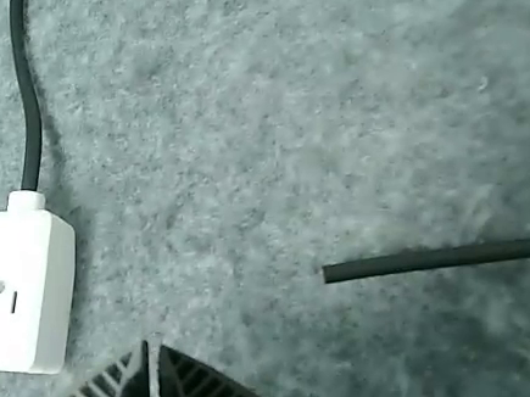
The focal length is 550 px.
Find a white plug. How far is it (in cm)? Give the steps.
Position in the image: (18, 267)
Endpoints: (5, 370), (29, 191)
Apparent span = √((29 - 5)² + (370 - 191)²) = 181 px
Actual span ≈ 5.6 cm
Distance from the camera = focal length × actual span / apparent span = 550 × 5.6 / 181 = 17.0 cm
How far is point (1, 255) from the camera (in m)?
0.169
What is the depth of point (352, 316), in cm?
14.9
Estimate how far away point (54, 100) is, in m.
0.203
